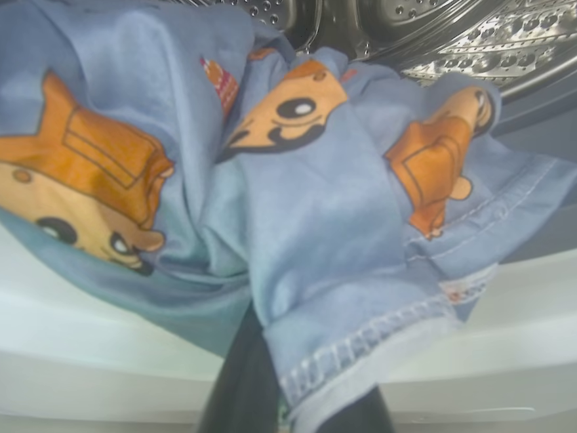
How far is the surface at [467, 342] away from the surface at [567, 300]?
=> The distance is about 0.055 meters.
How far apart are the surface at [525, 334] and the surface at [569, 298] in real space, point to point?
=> Best guess: 0.031 meters.
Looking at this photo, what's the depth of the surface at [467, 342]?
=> I'd say 0.174 meters.
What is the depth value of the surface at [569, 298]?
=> Roughly 0.140 meters from the viewpoint.
